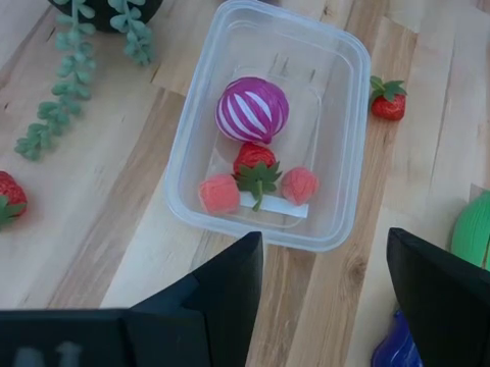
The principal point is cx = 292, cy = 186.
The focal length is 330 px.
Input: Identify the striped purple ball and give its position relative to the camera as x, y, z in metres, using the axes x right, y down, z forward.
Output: (-0.027, -0.051, 0.223)
